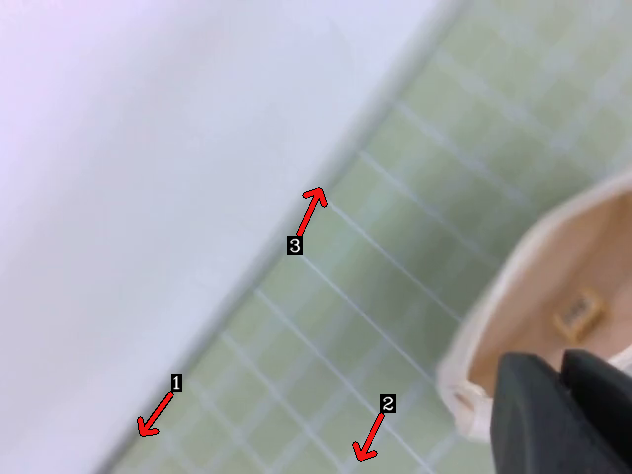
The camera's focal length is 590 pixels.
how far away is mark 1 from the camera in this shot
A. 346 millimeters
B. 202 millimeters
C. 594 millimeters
C

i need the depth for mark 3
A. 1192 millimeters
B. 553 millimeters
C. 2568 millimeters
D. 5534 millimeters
B

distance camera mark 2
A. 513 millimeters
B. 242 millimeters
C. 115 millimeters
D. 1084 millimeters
A

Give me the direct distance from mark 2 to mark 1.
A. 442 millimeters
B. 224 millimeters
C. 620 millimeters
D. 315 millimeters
B

